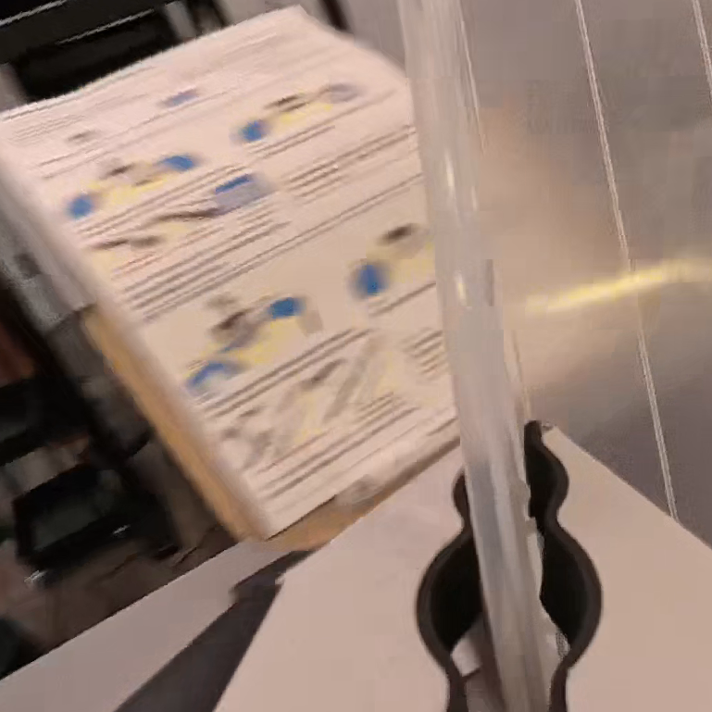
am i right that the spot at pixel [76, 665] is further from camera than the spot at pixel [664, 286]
Yes
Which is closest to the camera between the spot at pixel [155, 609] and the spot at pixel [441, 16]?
The spot at pixel [441, 16] is nearer.
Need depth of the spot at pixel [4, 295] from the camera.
2011 mm or so.
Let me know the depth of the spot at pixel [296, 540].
Around 479 mm.
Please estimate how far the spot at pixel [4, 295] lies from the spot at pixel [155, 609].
Straight line: 1432 mm.
